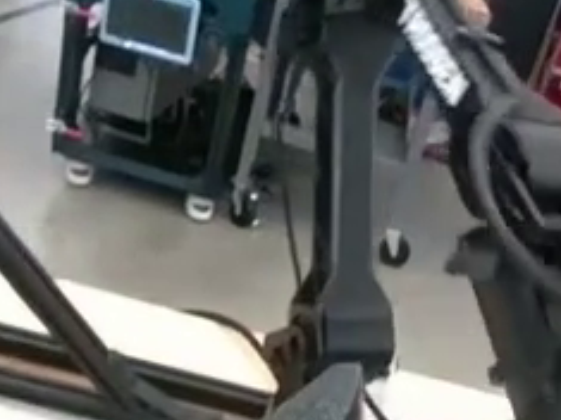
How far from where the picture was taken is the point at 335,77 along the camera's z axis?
0.571 metres

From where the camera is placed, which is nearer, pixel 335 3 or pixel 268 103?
pixel 335 3

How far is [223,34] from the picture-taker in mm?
2600

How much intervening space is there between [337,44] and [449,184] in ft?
10.223

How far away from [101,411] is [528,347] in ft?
1.263

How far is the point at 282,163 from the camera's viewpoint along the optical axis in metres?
3.137

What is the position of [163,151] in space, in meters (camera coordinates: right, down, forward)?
(-0.407, -0.206, 2.889)

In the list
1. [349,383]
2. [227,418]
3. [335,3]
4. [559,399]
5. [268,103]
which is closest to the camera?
[349,383]

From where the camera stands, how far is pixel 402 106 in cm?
319.4

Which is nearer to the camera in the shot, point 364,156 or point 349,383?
point 349,383

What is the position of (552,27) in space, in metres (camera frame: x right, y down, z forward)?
(1.466, -0.986, 4.054)

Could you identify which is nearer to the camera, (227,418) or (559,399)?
(559,399)

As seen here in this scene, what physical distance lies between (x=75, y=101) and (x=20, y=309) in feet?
7.107

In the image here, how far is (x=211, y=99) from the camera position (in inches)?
117.81

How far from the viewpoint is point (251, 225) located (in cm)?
284.4

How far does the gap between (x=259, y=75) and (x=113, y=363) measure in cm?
229.2

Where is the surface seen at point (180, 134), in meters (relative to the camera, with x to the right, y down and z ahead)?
(-0.354, -0.271, 2.943)

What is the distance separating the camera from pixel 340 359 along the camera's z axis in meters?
0.582

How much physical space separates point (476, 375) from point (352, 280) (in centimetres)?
185.7

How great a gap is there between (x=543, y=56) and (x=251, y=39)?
2.147 m

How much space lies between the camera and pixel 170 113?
2936 mm

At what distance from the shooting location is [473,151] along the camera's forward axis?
372 millimetres

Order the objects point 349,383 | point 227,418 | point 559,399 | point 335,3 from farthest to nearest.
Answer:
point 227,418, point 335,3, point 559,399, point 349,383
